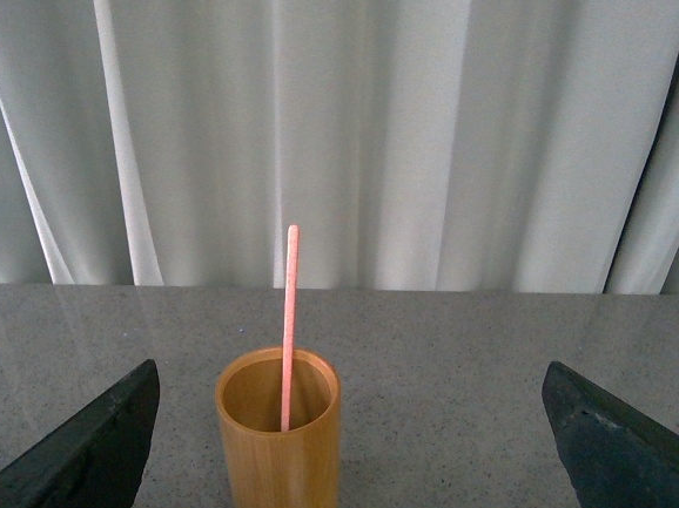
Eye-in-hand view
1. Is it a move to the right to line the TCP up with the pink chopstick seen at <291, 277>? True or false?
False.
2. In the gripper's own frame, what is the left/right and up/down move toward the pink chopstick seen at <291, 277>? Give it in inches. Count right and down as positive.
(-0.7, 4.0)
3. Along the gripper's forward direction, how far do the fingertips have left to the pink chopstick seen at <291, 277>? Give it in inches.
8.2
